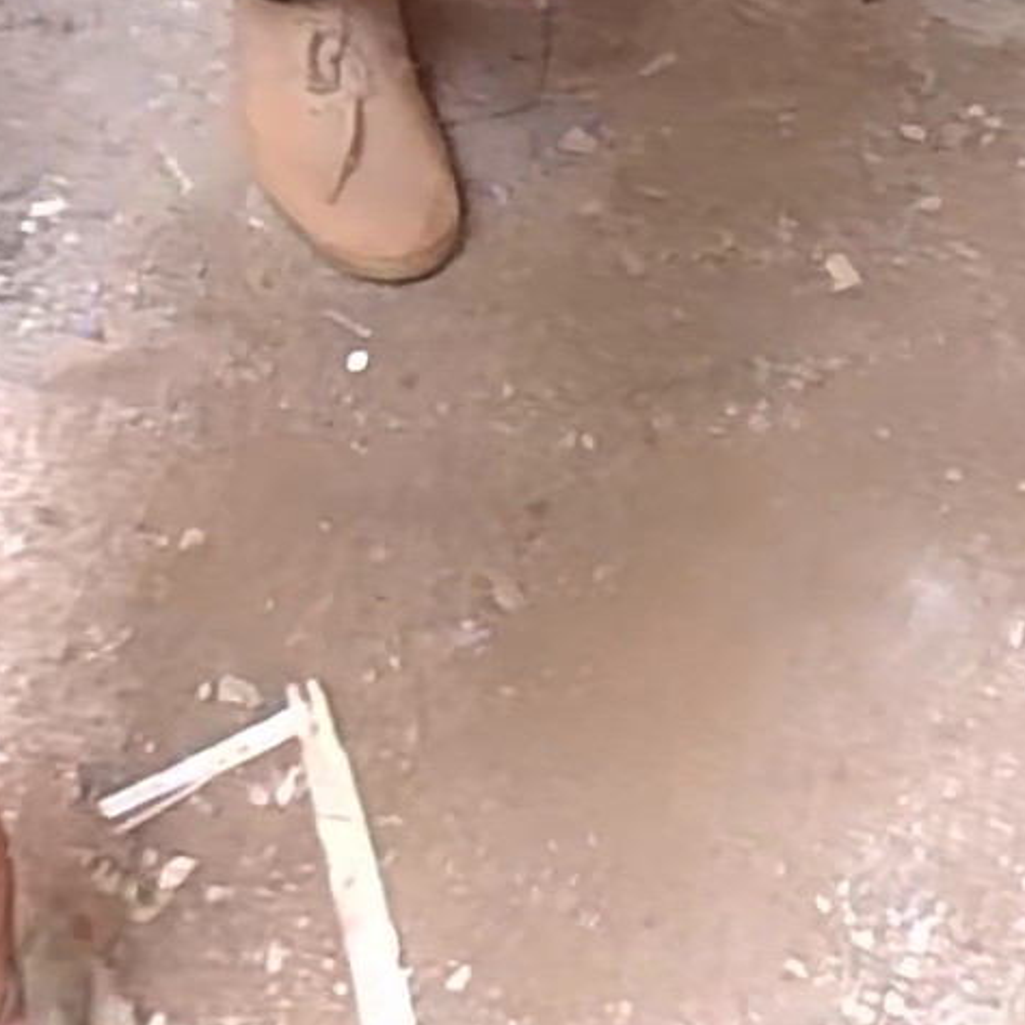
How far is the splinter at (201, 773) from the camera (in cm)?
62.5
